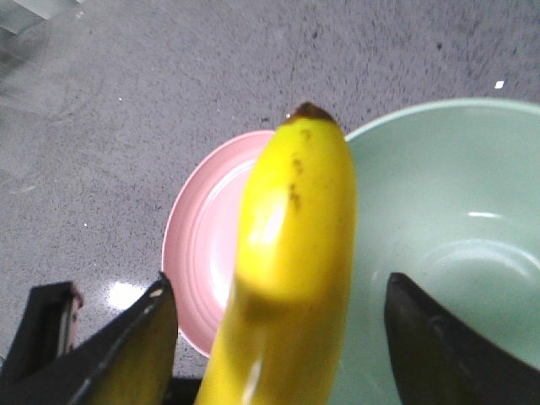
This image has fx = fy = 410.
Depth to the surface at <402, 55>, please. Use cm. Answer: 34.4 cm from the camera.
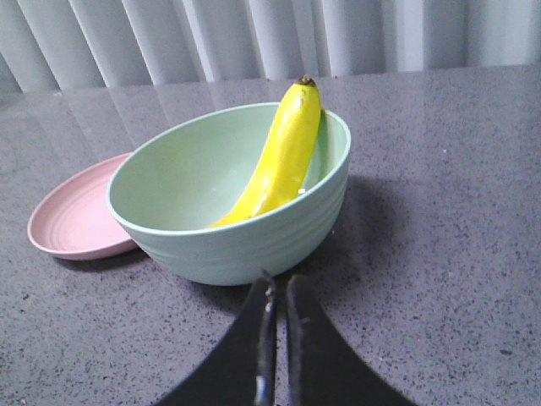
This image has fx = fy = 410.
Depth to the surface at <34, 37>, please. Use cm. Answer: 95.4 cm from the camera.
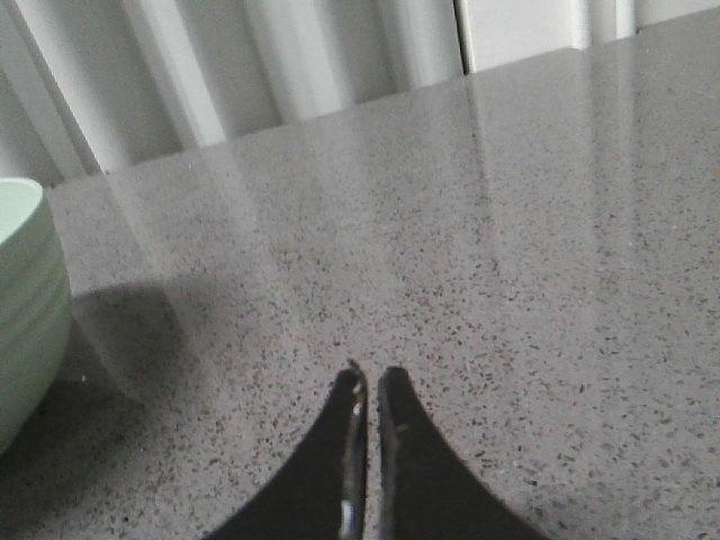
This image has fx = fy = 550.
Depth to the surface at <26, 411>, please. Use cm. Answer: 23.3 cm from the camera.
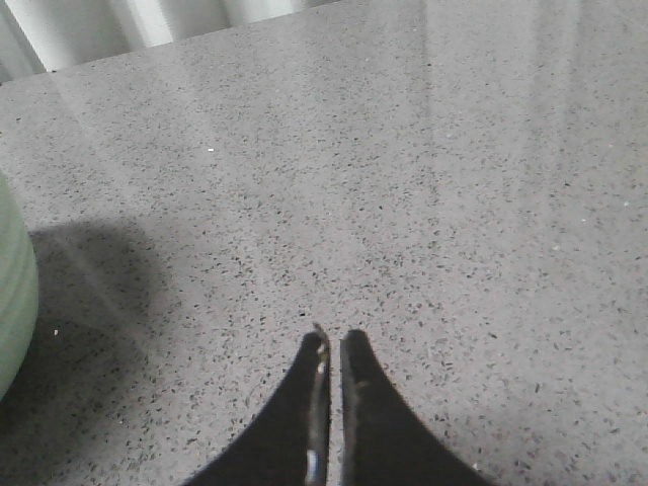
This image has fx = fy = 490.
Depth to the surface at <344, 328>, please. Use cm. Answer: 23.7 cm from the camera.
